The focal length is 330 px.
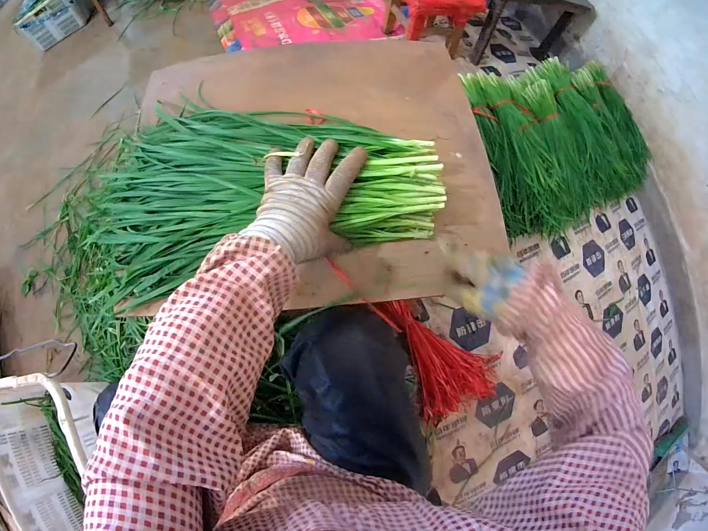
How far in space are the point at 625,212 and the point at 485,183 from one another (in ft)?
3.457

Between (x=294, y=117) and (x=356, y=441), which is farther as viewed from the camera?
(x=294, y=117)

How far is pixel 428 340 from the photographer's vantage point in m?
0.765

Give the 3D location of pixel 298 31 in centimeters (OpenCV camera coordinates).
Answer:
(-19.1, -89.1, 98.8)

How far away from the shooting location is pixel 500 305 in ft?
1.022

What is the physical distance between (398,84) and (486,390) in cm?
73.0

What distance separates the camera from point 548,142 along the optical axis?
2.784 feet

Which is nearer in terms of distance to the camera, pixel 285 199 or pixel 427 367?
pixel 285 199

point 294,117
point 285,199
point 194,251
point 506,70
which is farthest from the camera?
point 506,70

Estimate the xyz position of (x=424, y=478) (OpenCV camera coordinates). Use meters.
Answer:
(0.101, 0.288, 0.365)

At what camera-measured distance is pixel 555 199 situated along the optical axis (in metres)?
0.787

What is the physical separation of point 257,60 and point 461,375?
81.7cm

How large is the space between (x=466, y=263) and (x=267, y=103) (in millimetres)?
395

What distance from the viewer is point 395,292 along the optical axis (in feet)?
1.373

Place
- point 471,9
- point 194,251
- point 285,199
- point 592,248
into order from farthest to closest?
point 592,248 > point 471,9 > point 194,251 > point 285,199

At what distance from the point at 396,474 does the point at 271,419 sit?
0.336 metres

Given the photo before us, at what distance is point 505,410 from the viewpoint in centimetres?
76.7

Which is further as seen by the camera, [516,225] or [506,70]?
[506,70]

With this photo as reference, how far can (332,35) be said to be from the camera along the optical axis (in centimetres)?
98.0

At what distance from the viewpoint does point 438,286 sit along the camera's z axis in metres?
0.395

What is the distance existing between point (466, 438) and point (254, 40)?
4.854 ft

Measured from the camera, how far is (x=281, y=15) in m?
1.012

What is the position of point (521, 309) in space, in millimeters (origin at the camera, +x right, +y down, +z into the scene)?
(172, 45, 299)
